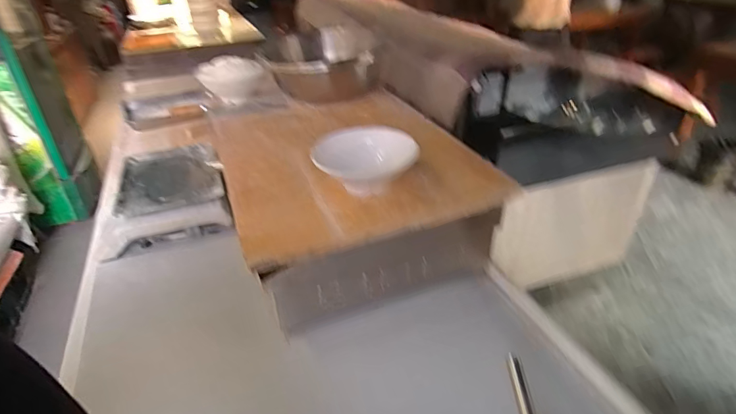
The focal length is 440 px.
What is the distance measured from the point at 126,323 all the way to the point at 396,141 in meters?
0.657

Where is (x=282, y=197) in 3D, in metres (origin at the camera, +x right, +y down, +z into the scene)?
(-0.173, -0.019, 0.864)

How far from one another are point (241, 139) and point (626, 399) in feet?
3.127

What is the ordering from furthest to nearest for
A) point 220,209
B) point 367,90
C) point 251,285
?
1. point 367,90
2. point 220,209
3. point 251,285

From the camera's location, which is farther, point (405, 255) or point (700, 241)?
point (700, 241)

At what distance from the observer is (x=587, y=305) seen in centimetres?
195.7

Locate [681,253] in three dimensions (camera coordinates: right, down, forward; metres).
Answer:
(1.649, 0.240, 2.377)

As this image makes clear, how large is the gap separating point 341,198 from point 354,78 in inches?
20.68

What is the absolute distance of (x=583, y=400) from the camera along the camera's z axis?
2.365ft

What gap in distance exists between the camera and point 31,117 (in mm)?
1991

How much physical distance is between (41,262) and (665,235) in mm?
3289

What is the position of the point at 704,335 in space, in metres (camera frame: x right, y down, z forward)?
(1.368, 0.522, 1.846)

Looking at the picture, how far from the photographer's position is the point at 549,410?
72.5cm

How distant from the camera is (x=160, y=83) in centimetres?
215.0

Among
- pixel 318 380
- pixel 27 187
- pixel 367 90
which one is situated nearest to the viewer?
pixel 318 380

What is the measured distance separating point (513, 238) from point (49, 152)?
2.268 metres

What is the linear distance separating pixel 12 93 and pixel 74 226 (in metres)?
0.732

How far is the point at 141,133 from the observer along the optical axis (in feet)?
5.334

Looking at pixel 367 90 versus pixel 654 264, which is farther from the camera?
pixel 654 264

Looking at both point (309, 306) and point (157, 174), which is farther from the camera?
point (157, 174)

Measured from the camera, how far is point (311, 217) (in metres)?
0.814

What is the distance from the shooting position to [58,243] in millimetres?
2217

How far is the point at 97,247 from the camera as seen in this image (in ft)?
3.259
